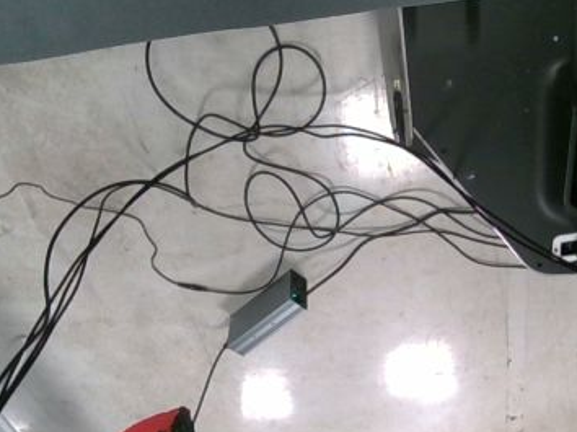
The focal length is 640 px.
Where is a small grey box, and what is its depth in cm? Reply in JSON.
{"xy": [282, 299], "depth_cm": 136.7}
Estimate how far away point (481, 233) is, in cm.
140.4
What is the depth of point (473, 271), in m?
1.48
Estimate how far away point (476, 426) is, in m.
1.90
